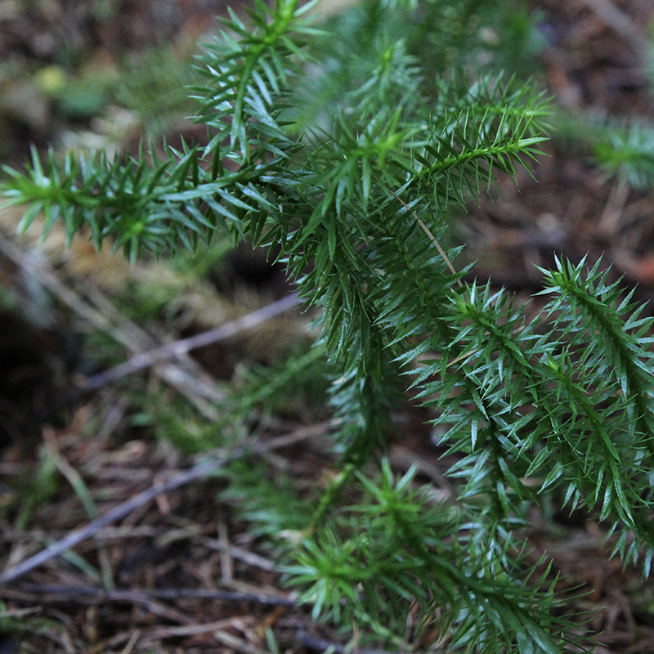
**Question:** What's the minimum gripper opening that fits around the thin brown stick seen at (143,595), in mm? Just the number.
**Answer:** 2

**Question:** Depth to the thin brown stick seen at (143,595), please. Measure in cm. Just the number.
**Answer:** 16.0

